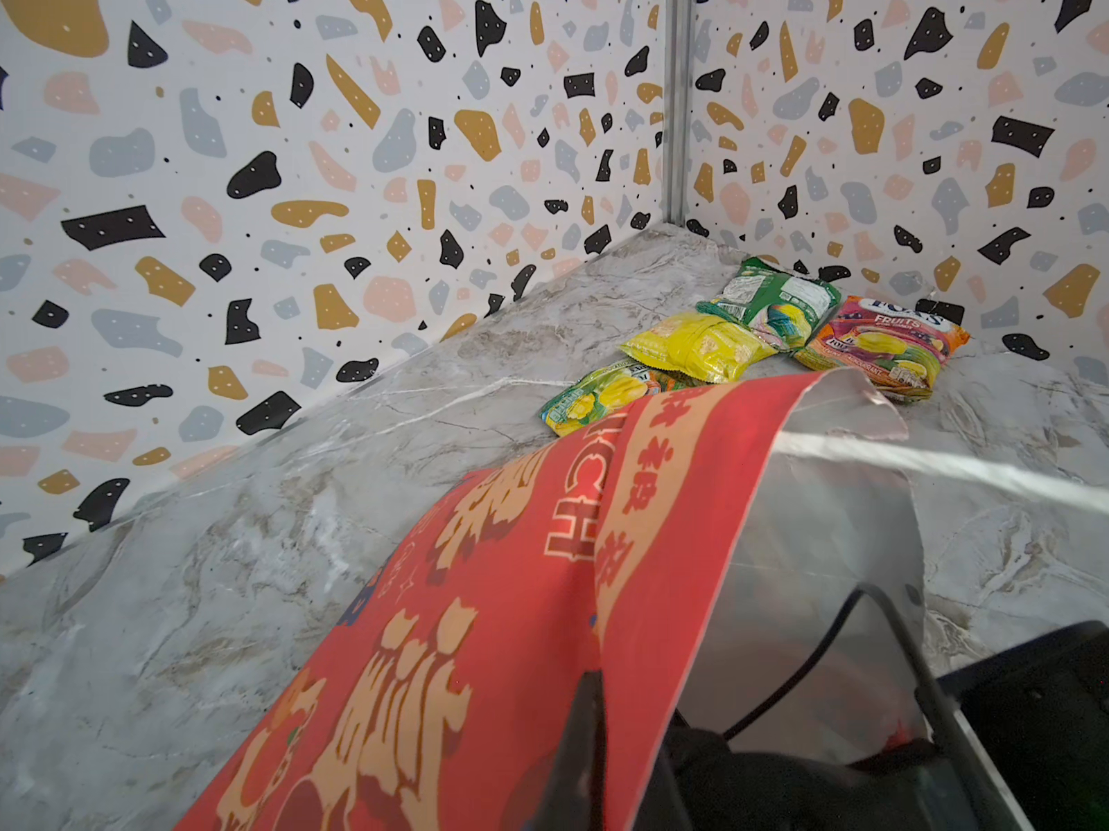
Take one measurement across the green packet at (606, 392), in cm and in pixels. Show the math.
True size ~ 13.5 cm
Endpoints: (539, 417), (665, 371)
Size in pixels = sqrt((665 - 539)**2 + (417 - 371)**2) = 134 px
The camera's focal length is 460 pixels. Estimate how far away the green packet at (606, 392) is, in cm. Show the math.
Depth = focal length * true size / size in pixels = 460 * 13.5 / 134 = 46.3 cm
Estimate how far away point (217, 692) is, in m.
0.315
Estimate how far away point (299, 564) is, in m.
0.377
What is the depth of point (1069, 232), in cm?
48.6
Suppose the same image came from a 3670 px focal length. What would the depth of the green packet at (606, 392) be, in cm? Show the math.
Depth = focal length * true size / size in pixels = 3670 * 13.5 / 134 = 369.7 cm
